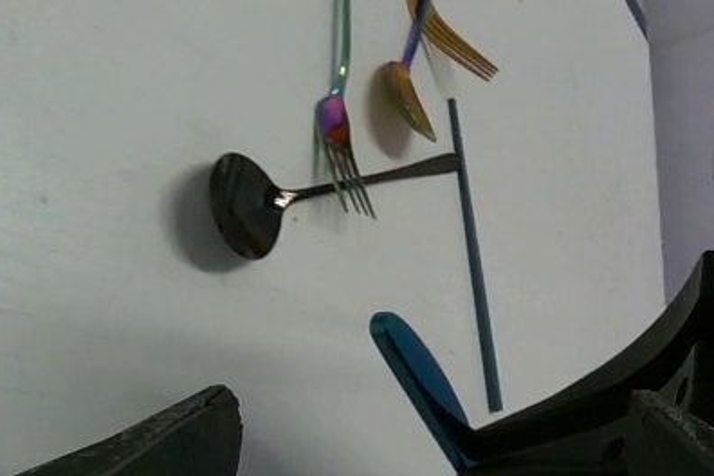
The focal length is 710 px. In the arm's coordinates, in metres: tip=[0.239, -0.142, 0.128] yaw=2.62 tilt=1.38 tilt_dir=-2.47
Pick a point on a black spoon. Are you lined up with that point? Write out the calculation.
Black spoon: pixel (246, 201)
Spot straight below the gripper: (74, 432)
Offset right in the picture ≈ 0.036 m
Offset up in the picture ≈ 0.082 m
Picture right, in the arm's axes = (cos(yaw), sin(yaw)) = (cos(2.62), sin(2.62)) = (-0.867, 0.498)
Picture up, in the arm's axes = (-sin(yaw), cos(yaw)) = (-0.498, -0.867)
Move = offset right * picture right + offset up * picture up = 0.036 * (-0.867, 0.498) + 0.082 * (-0.498, -0.867) = (-0.072, -0.053) m
New position = tip + move = (0.239, -0.142) + (-0.072, -0.053) = (0.167, -0.195) m
Distance to move = sqrt((-0.072)^2 + (-0.053)^2) = 0.089 m
Lined up (within 0.02 m)? 0.089 >= 0.02, so no
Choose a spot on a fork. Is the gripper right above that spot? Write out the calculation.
Fork: pixel (439, 29)
Spot straight below the gripper: (74, 432)
Offset right in the picture ≈ 0.173 m
Offset up in the picture ≈ 0.246 m
Picture right, in the arm's axes = (cos(yaw), sin(yaw)) = (cos(2.62), sin(2.62)) = (-0.867, 0.498)
Picture up, in the arm's axes = (-sin(yaw), cos(yaw)) = (-0.498, -0.867)
Move = offset right * picture right + offset up * picture up = 0.173 * (-0.867, 0.498) + 0.246 * (-0.498, -0.867) = (-0.272, -0.127) m
New position = tip + move = (0.239, -0.142) + (-0.272, -0.127) = (-0.033, -0.269) m
Distance to move = sqrt((-0.272)^2 + (-0.127)^2) = 0.300 m
Lined up (within 0.02 m)? 0.300 >= 0.02, so no
